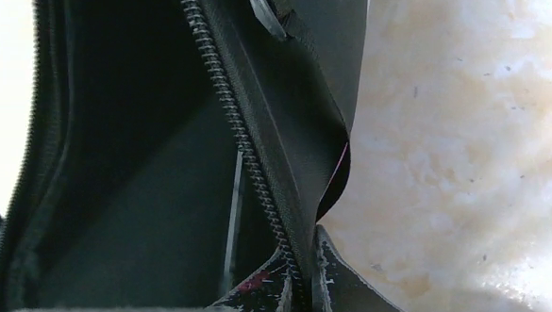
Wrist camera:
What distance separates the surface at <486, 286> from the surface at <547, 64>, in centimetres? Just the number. 13.8
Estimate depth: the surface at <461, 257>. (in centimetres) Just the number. 24.2
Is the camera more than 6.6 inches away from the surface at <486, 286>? Yes
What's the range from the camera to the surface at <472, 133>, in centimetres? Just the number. 24.3
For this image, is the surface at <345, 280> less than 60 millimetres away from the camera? No
